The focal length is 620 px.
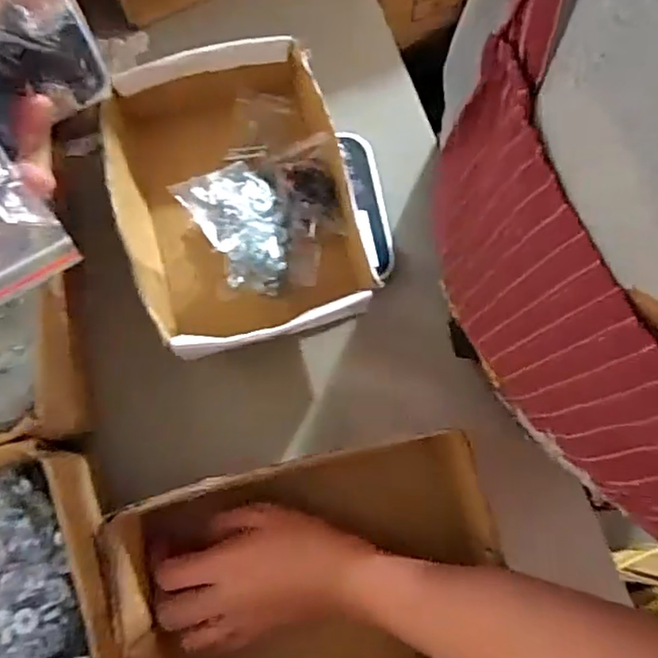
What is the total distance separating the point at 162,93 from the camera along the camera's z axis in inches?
20.20

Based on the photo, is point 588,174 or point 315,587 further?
point 315,587

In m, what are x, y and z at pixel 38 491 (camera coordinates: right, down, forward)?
(-0.195, 0.108, 0.424)

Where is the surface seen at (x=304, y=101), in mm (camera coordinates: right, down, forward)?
(-22, -201, 535)

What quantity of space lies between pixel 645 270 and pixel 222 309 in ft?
1.209

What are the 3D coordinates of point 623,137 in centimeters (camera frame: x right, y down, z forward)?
(9.3, -6.0, 19.2)

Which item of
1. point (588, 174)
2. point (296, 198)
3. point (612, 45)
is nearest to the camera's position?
point (612, 45)

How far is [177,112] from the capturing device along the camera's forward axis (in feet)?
1.714

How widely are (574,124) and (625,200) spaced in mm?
31

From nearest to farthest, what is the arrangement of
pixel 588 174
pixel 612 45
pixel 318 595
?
pixel 612 45
pixel 588 174
pixel 318 595

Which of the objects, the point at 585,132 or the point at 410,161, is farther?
the point at 410,161

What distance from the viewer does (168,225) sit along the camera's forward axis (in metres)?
0.517

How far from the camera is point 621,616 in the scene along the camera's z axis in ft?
1.157

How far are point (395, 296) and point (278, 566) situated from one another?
0.236 meters

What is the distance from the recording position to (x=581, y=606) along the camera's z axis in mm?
364

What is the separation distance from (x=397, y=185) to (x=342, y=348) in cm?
19.0

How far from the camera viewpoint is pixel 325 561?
443mm

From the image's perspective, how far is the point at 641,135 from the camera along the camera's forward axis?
188 mm

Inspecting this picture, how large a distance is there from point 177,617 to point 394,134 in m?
0.455

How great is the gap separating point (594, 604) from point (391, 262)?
11.62 inches

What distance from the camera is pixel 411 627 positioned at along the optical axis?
41.3 centimetres

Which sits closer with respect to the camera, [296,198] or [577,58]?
[577,58]

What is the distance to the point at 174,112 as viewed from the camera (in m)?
0.522
